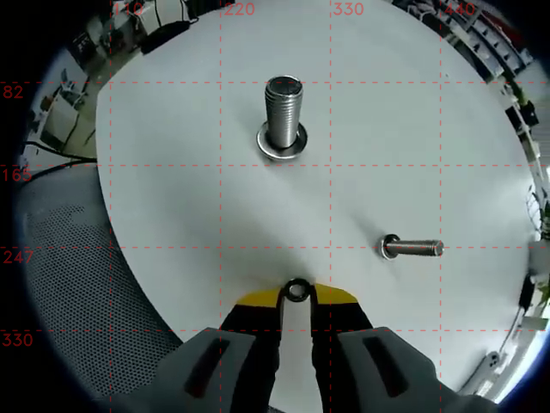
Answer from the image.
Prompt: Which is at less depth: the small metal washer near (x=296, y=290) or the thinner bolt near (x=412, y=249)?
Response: thinner bolt

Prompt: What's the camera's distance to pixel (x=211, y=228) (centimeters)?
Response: 13.0

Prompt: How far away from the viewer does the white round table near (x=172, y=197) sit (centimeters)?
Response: 13.2

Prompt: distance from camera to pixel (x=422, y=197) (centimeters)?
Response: 14.3

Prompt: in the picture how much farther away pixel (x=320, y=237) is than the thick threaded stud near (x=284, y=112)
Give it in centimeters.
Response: 4.4

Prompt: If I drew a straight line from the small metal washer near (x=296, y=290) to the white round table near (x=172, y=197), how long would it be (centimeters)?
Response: 12.6

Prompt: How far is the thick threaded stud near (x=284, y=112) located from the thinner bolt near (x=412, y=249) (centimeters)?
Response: 11.3

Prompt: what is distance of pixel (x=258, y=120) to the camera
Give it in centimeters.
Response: 14.7

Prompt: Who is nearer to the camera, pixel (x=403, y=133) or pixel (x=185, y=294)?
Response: pixel (x=185, y=294)

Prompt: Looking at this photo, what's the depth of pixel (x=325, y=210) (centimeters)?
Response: 13.6

